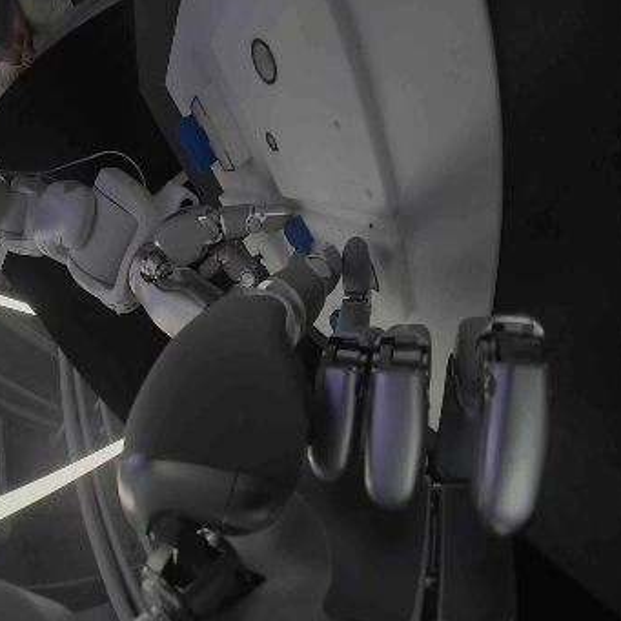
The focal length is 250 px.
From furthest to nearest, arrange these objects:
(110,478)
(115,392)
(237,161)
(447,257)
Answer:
(110,478) → (115,392) → (237,161) → (447,257)

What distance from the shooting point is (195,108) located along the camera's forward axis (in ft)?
0.615

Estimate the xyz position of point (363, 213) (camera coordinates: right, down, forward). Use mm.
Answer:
(32, -47, 146)

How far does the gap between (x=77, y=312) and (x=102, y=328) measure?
17.1 centimetres

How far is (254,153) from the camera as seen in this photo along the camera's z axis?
0.213 m

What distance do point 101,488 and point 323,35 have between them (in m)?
2.961

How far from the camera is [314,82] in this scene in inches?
3.81

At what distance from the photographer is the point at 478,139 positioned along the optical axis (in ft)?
0.228

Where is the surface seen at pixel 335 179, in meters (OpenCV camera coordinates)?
(0.014, -0.058, 0.130)

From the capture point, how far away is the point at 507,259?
3.54 inches

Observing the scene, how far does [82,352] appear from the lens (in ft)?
3.476

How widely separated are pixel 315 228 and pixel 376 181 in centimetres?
8.4

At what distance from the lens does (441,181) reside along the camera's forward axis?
9.1 centimetres

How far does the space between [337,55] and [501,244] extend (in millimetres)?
93

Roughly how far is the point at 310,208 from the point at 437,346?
0.421ft

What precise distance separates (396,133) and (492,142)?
0.135 feet

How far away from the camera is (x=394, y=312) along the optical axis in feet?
0.543

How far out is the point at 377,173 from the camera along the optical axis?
10.5 centimetres

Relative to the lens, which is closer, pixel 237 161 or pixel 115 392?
pixel 237 161

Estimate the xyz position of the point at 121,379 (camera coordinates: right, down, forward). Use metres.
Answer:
(-1.138, 0.340, 1.218)

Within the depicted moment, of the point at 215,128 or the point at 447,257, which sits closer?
the point at 447,257

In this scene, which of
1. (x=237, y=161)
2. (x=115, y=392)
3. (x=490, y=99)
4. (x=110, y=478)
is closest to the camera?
(x=490, y=99)

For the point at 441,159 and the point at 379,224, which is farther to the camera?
the point at 379,224
